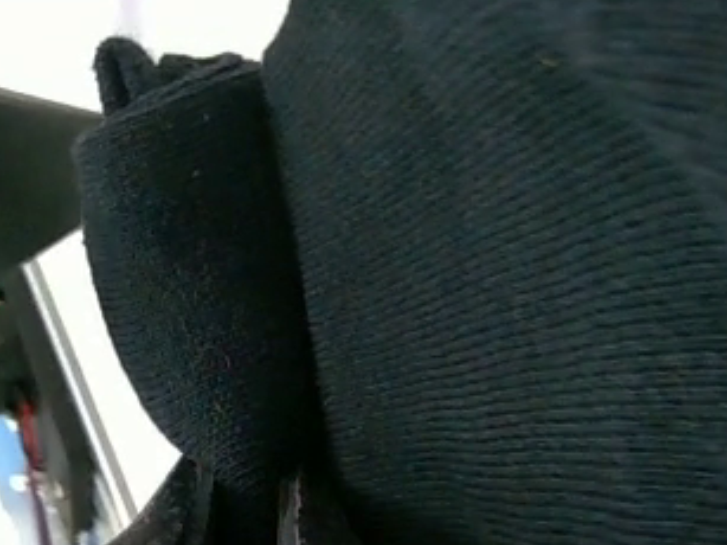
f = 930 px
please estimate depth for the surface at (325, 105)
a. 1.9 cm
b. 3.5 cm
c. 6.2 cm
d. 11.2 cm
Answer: d
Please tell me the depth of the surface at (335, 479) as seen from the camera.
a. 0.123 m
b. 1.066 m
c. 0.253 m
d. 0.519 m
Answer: a
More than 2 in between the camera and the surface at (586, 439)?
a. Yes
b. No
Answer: a
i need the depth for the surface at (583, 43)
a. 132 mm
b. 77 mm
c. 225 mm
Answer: b
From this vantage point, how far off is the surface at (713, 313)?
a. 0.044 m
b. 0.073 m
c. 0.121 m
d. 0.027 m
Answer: b
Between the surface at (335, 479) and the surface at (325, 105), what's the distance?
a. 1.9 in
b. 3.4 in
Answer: a
